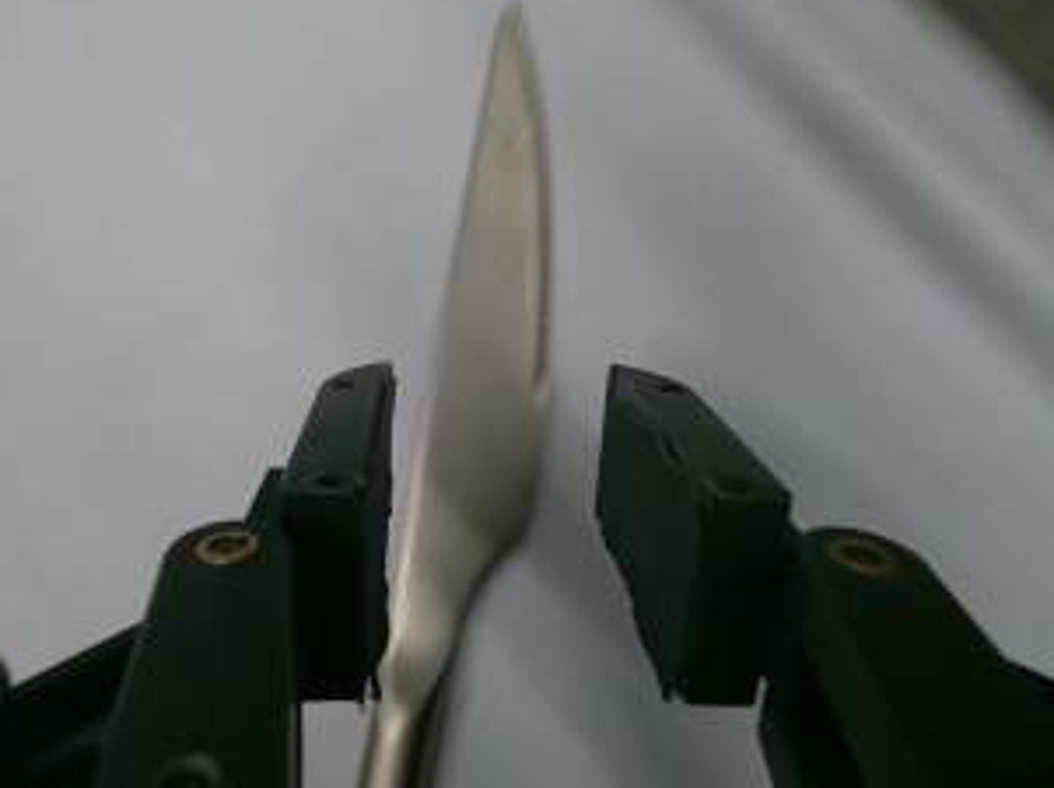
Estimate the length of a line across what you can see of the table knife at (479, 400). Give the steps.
Real size ≈ 2.0 cm
Opposite edges: (433, 393), (543, 411)
Size in the image = √((543 − 433)² + (411 − 393)²) = 111 px
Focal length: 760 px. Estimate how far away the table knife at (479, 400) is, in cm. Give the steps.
Distance from the camera = focal length × real size ÷ size in the image = 760 × 2.0 ÷ 111 = 13.7 cm
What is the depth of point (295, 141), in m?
0.14
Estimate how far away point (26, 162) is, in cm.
15.2
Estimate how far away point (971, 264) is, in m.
0.13
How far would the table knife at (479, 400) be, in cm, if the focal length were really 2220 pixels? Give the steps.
Distance from the camera = focal length × real size ÷ size in the image = 2220 × 2.0 ÷ 111 = 40.0 cm
